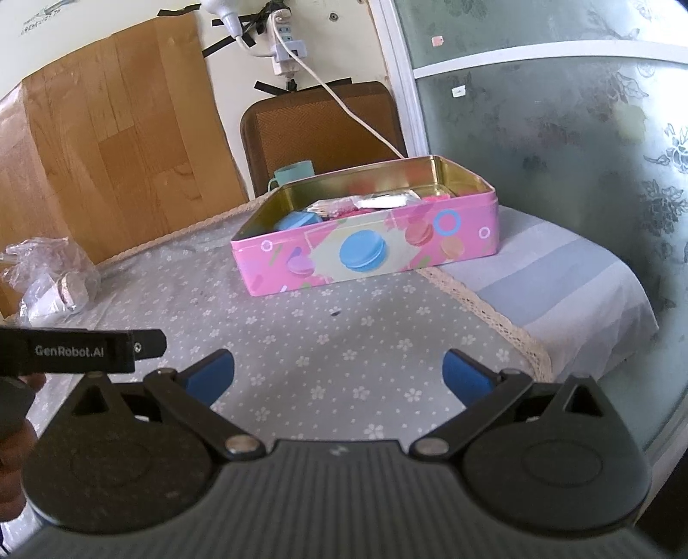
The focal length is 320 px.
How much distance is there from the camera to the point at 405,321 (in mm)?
265

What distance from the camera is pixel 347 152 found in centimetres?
66.5

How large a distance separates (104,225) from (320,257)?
0.527m

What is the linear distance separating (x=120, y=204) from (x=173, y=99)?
240 mm

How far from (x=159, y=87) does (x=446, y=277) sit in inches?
24.54

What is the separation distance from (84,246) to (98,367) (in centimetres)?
63.2

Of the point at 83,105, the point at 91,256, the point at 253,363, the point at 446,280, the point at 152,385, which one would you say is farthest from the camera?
the point at 91,256

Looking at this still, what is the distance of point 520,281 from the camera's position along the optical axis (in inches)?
10.68

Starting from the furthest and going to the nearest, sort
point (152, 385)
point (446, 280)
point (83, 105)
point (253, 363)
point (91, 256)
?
1. point (91, 256)
2. point (83, 105)
3. point (446, 280)
4. point (253, 363)
5. point (152, 385)

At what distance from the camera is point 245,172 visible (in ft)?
2.081

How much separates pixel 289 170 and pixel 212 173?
165 millimetres

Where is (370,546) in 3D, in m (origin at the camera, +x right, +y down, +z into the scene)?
(0.005, 0.038, 0.032)

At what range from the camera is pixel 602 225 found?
0.336 metres

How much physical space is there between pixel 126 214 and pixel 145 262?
11.4 centimetres

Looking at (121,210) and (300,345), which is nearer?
(300,345)

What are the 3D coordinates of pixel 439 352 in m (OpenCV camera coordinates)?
(0.080, 0.060, 0.230)

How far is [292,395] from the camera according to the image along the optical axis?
0.223 m

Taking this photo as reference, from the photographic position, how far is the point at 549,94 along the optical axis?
1.086ft

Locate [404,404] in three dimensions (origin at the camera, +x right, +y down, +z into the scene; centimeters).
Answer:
(4.6, 8.6, 19.7)

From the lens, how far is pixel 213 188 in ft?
2.036

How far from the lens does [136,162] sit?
0.531m

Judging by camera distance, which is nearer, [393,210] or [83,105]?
[393,210]

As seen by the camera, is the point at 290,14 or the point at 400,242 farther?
the point at 290,14
